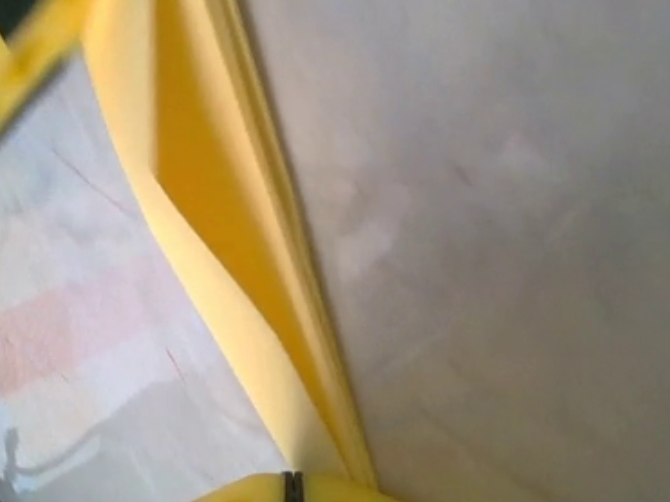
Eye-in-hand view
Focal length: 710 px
> How far into the scene is the surface at (407, 336), counting from the camera?
Depth: 7.1 centimeters.
> How far off is the surface at (367, 64) from whoever took this picture?
About 6.2 centimeters.
> Could you tell me how far apart the surface at (407, 336) and the surface at (235, 237) really are?
roughly 2.4 centimeters
> Camera distance of the surface at (235, 237)?
I'd estimate 8.3 centimeters.
> How far does the camera sit from the surface at (468, 427)?
Around 6.9 centimeters.
